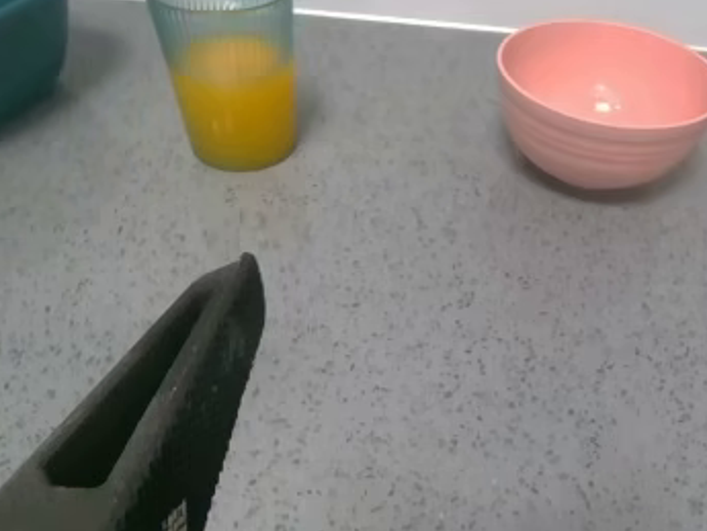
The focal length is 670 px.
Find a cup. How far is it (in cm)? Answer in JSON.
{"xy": [251, 13], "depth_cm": 39.4}
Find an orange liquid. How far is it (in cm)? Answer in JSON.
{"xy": [232, 78], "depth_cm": 41.6}
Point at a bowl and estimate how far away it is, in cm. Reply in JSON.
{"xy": [613, 95], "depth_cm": 50.9}
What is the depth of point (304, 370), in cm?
35.0
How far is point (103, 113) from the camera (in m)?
0.52
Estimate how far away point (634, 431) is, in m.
0.33
